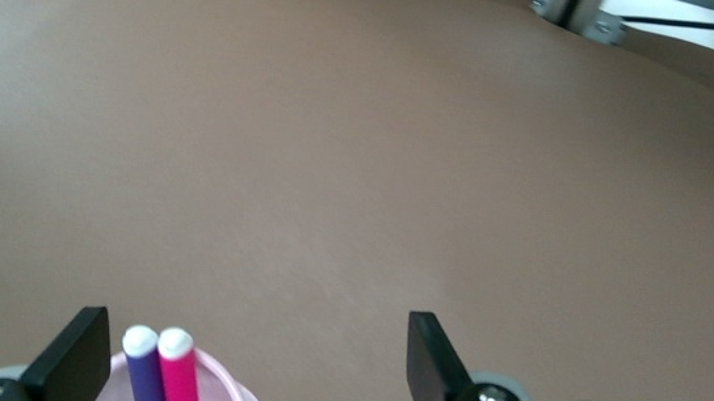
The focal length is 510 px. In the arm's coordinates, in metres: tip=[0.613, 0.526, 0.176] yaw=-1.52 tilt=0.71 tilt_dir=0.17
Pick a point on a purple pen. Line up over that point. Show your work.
Purple pen: at (141, 340)
Going straight down, the gripper lands at: (308, 395)
Offset right in the picture ≈ -0.064 m
Offset up in the picture ≈ 0.009 m
Picture right, in the arm's axes = (cos(yaw), sin(yaw)) = (cos(-1.52), sin(-1.52)) = (0.051, -0.999)
Picture up, in the arm's axes = (-sin(yaw), cos(yaw)) = (0.999, 0.051)
Move = offset right · picture right + offset up · picture up = -0.064 · (0.051, -0.999) + 0.009 · (0.999, 0.051) = (0.006, 0.064) m
Target = tip + move = (0.613, 0.526) + (0.006, 0.064) = (0.619, 0.590) m
Distance to move = √(0.006² + 0.064²) = 0.064 m
Lined up already (within 0.02 m)? 0.064 ≥ 0.02, so no
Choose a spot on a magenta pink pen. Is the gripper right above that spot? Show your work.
Magenta pink pen: at (176, 346)
Going straight down, the gripper lands at: (308, 395)
Offset right in the picture ≈ -0.047 m
Offset up in the picture ≈ 0.006 m
Picture right, in the arm's axes = (cos(yaw), sin(yaw)) = (cos(-1.52), sin(-1.52)) = (0.051, -0.999)
Picture up, in the arm's axes = (-sin(yaw), cos(yaw)) = (0.999, 0.051)
Move = offset right · picture right + offset up · picture up = -0.047 · (0.051, -0.999) + 0.006 · (0.999, 0.051) = (0.004, 0.047) m
Target = tip + move = (0.613, 0.526) + (0.004, 0.047) = (0.617, 0.573) m
Distance to move = √(0.004² + 0.047²) = 0.047 m
Lined up (within 0.02 m)? 0.047 ≥ 0.02, so no
